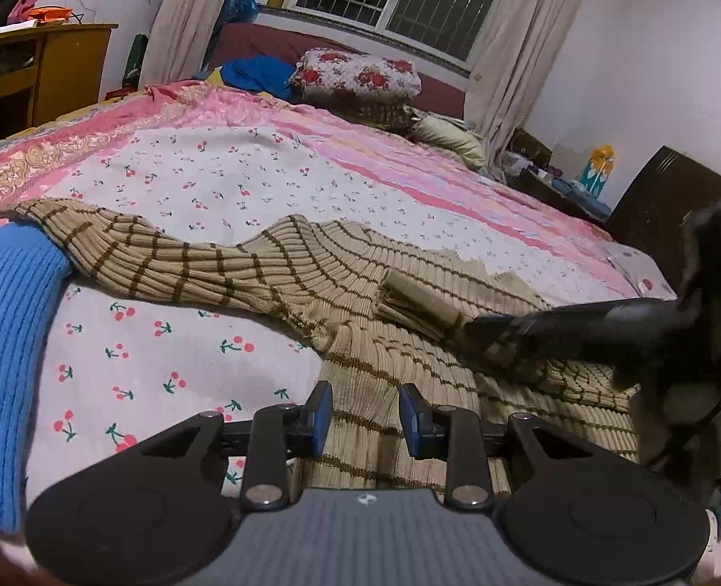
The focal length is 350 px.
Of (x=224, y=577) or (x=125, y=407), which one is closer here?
(x=224, y=577)

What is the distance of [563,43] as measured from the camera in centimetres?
164.0

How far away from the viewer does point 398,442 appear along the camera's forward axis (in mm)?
171

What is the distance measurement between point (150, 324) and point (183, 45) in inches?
82.50

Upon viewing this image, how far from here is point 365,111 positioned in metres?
1.516

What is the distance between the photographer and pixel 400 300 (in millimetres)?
240

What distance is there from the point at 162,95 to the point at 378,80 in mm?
999

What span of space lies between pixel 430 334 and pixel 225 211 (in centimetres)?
22.1

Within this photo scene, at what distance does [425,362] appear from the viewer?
211 millimetres

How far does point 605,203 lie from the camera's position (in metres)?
1.573

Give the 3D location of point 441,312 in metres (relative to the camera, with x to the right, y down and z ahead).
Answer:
(0.056, 0.013, 0.236)

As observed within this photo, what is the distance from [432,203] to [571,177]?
5.894 feet

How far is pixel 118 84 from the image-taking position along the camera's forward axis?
1.470m

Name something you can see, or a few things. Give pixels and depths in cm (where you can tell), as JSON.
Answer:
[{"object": "plain beige collar", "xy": [416, 304], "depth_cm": 23.7}, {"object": "blue knit garment", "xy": [19, 320]}, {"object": "floral pillow", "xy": [359, 74], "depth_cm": 136.9}, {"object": "cherry-print sheet", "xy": [184, 358], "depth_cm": 17.2}]

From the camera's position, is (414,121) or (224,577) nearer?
(224,577)

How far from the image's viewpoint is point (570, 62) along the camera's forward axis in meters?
1.670

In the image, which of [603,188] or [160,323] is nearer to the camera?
[160,323]

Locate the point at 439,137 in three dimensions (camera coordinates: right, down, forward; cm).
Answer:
(36.8, -73.5, 151.0)
